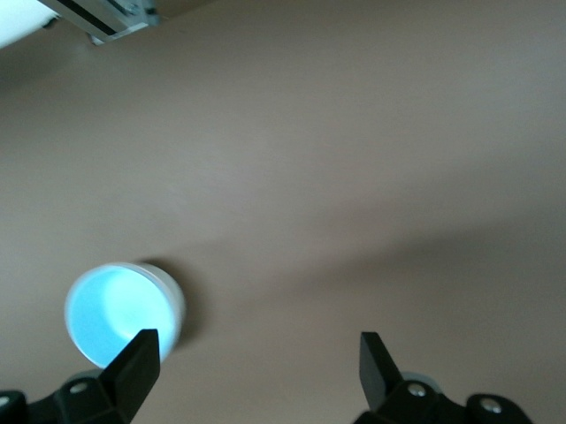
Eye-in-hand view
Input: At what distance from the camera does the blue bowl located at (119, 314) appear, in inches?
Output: 16.2 in
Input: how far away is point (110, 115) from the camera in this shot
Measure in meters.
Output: 0.409 m
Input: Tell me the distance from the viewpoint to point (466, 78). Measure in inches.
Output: 14.4 in
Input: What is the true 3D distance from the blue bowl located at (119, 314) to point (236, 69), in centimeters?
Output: 32.2 cm
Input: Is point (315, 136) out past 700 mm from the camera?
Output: nope
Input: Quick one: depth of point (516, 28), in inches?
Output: 14.0 in
